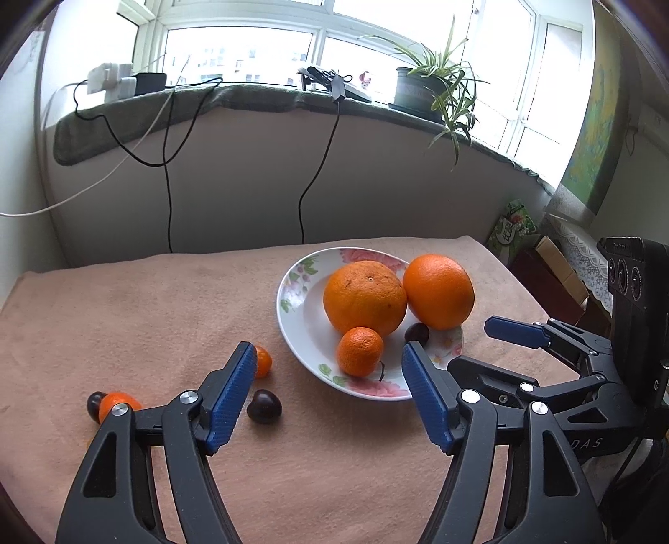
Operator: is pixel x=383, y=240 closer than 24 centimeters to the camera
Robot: no
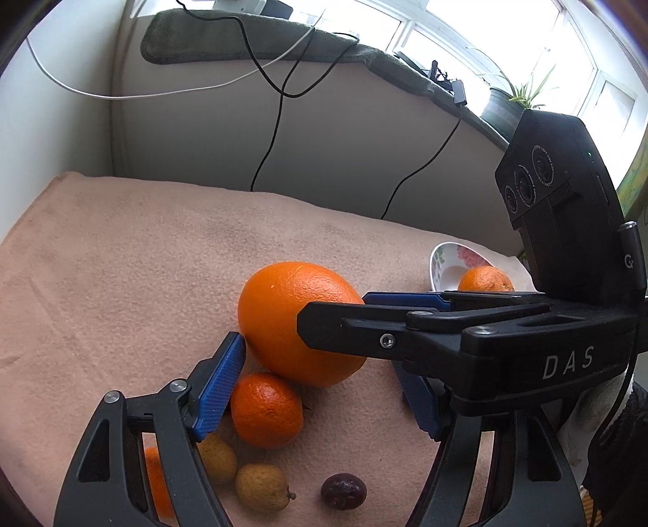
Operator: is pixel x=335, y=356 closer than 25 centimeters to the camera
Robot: yes
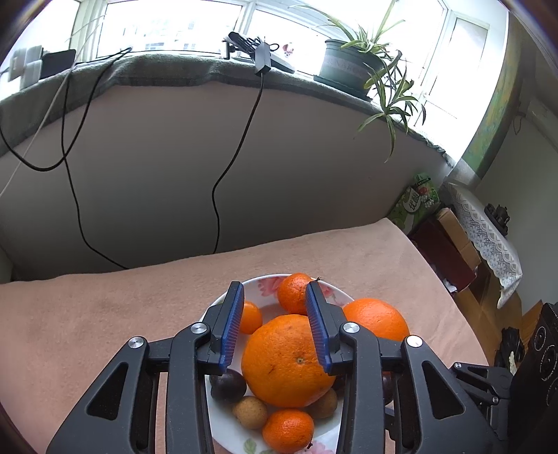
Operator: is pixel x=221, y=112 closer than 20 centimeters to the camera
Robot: no
